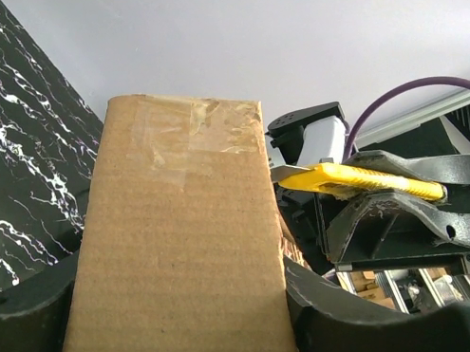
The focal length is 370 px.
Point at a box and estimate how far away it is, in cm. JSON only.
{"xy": [179, 322], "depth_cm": 8.3}
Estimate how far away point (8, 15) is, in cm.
67.3
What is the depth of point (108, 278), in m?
0.087
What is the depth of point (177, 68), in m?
0.803
